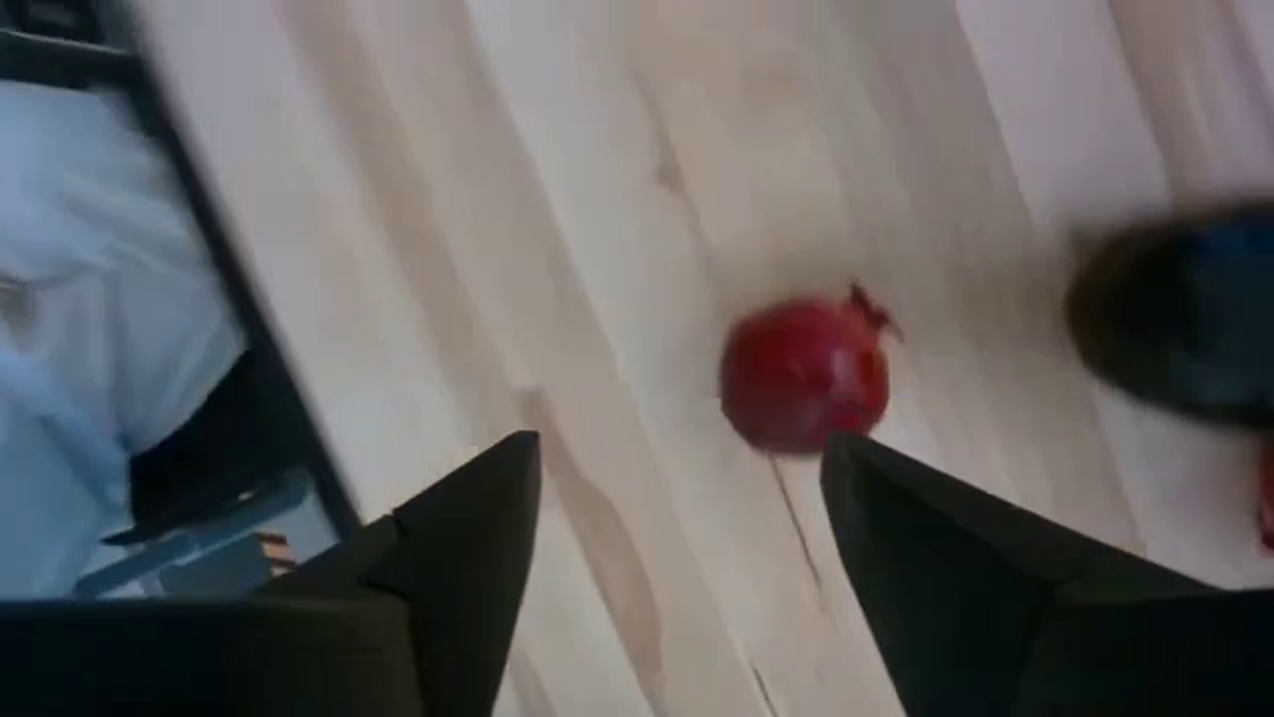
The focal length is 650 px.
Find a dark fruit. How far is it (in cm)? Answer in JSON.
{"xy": [1177, 317], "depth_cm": 14.1}
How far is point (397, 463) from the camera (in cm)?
26.8
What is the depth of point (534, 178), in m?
0.22
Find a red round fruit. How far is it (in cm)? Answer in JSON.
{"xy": [801, 375], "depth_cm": 17.6}
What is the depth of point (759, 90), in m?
0.19
